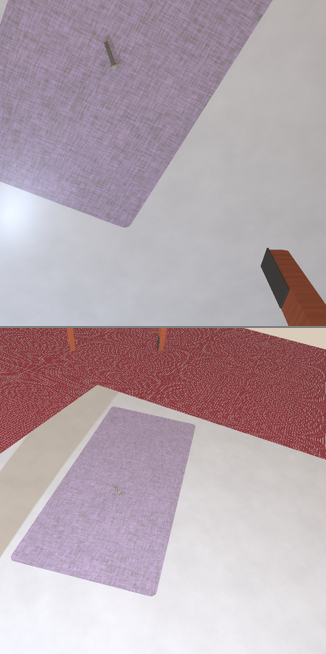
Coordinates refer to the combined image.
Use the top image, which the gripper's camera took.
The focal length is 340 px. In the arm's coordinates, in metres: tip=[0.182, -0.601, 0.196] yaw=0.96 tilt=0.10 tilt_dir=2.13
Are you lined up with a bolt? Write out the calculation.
Bolt: at (111, 57)
Going straight down, the gripper lands at: (103, 74)
Error right in the image ~ 0.009 m
Error up in the image ~ 0.019 m
Image right, in the arm's axes = (cos(yaw), sin(yaw)) = (cos(0.96), sin(0.96)) = (0.574, 0.819)
Image up, in the arm's axes = (-sin(yaw), cos(yaw)) = (-0.819, 0.574)
Move = error right * image right + error up * image up = 0.009 * (0.574, 0.819) + 0.019 * (-0.819, 0.574) = (-0.010, 0.018) m
New position = tip + move = (0.182, -0.601) + (-0.010, 0.018) = (0.172, -0.583) m
Distance to move = sqrt((-0.010)**2 + 0.018**2) = 0.021 m
Lined up (within 0.02 m)? 0.021 >= 0.02, so no
